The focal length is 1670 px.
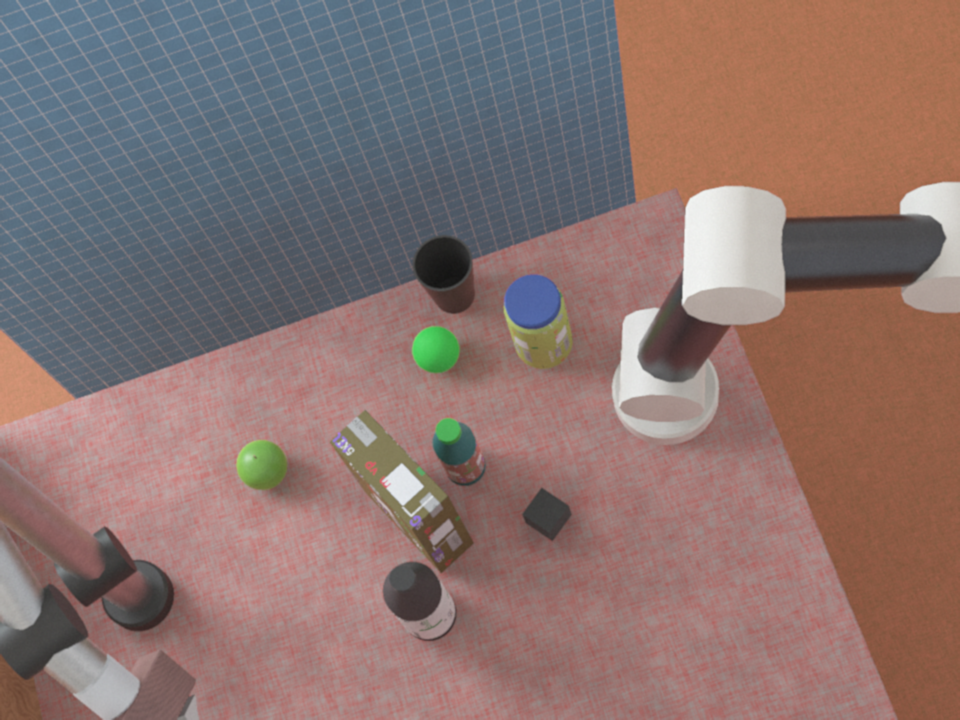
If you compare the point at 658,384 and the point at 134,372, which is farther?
the point at 134,372

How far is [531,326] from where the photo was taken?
6.808 feet

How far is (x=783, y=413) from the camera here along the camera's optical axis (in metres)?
2.914

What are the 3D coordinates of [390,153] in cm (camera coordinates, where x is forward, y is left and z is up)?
(250.9, 13.4, 31.0)

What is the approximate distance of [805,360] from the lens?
294.3 cm

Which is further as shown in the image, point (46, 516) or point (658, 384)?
point (658, 384)

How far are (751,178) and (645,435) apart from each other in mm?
1084

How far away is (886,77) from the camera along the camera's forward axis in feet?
10.228

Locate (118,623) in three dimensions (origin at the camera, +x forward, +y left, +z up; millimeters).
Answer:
(2133, 461, -336)

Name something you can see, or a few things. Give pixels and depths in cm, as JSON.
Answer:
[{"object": "block", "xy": [547, 514], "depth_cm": 209.7}, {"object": "bottle", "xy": [458, 452], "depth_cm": 206.1}]

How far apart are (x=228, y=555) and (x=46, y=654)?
0.516 meters

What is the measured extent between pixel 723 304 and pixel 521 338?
0.437m

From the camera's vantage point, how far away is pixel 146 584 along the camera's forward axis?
2.118 metres

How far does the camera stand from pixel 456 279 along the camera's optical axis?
2271 mm

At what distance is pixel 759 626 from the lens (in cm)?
205.4

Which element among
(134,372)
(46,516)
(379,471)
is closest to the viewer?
(46,516)

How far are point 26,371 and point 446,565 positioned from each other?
132.5 cm

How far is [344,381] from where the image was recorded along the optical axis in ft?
7.364
